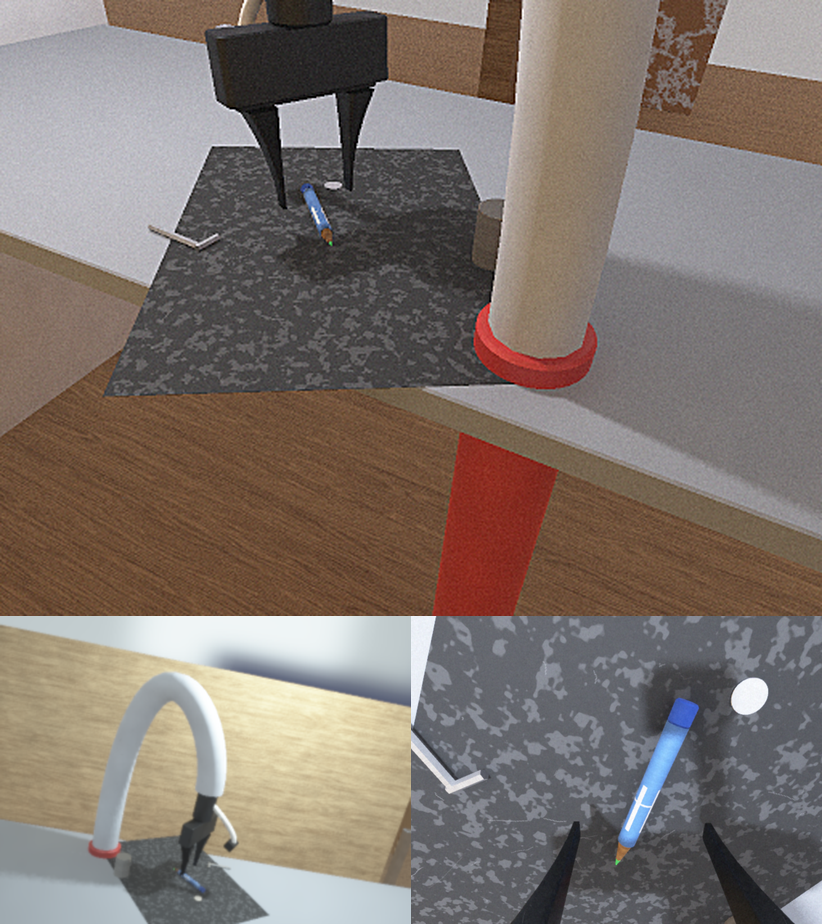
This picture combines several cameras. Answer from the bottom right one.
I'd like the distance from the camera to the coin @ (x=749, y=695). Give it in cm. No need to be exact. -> 12 centimetres.
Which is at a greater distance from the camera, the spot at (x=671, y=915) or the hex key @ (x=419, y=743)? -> The spot at (x=671, y=915).
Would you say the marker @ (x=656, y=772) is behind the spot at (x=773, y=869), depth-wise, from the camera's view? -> No.
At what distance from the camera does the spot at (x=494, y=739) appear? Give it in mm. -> 138 millimetres.
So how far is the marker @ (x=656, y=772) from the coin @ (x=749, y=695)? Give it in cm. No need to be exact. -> 6 centimetres.
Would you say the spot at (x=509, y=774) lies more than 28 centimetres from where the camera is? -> No.
